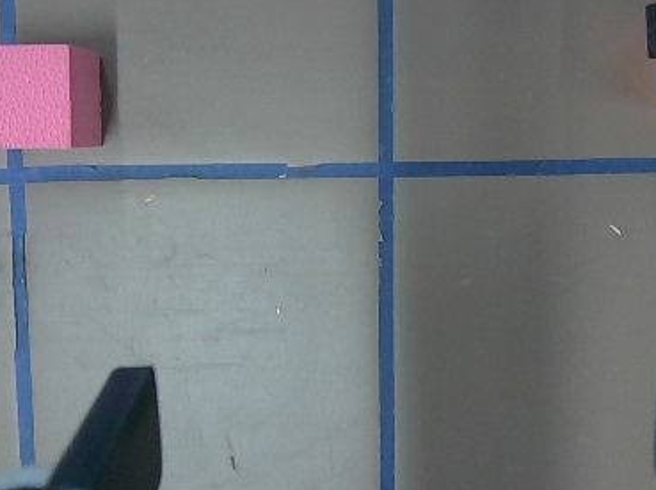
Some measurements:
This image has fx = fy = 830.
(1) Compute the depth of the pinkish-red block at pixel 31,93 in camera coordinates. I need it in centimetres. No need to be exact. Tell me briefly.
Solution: Maybe 47 cm.
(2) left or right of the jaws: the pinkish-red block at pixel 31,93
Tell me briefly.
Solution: Left, judging by the image.
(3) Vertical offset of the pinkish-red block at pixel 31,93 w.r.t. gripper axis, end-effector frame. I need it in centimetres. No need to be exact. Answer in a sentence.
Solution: The pinkish-red block at pixel 31,93 is 2 cm up.
